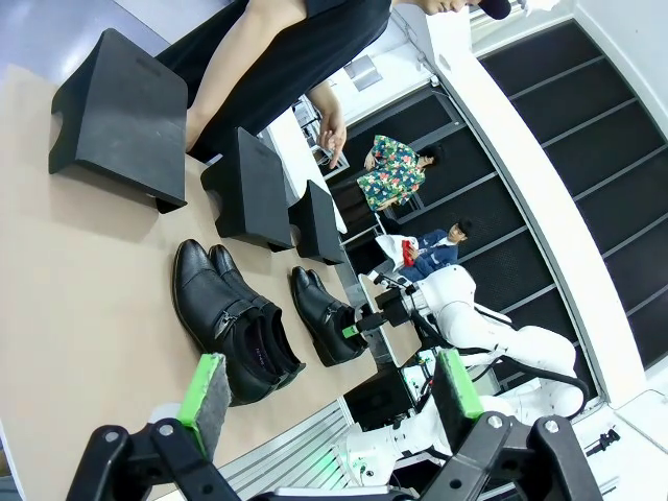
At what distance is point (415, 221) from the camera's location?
5.257m

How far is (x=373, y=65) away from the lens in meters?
5.372

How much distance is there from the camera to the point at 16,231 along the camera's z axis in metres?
0.310

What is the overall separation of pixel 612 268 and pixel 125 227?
5145 mm

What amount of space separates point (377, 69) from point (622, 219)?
4.202 metres

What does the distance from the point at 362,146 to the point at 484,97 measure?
2018mm

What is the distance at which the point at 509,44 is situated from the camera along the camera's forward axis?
471.0cm

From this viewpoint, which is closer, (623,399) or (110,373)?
(110,373)

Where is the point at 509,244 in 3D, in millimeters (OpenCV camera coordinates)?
(2386, -156, 4751)

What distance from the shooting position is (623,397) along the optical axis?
11.536 feet

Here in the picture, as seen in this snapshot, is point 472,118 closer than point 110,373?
No

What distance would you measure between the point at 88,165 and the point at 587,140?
553.1 centimetres

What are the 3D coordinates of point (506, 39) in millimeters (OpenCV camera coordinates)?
(2621, -3287, 4652)

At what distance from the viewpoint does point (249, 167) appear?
78.3cm

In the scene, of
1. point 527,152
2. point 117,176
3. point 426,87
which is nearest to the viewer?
point 117,176

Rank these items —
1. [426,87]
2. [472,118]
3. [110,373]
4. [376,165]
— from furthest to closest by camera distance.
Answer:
[426,87] > [472,118] > [376,165] > [110,373]

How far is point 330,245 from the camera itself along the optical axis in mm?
1202

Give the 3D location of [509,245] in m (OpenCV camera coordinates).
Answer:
(2.385, -0.142, 4.751)

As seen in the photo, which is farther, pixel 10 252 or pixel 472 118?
pixel 472 118

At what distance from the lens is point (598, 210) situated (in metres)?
4.052

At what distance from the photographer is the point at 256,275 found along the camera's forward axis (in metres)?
0.813

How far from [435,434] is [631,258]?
4.555 metres

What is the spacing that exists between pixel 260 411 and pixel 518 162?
4.918m
